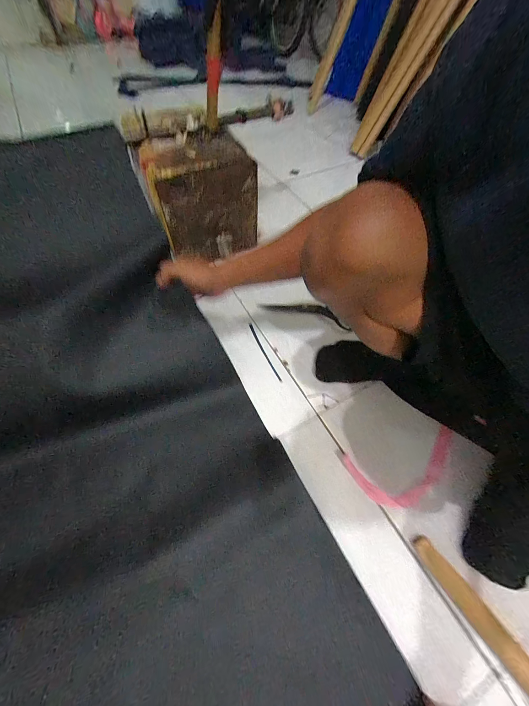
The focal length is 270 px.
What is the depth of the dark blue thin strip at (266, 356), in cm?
62.6
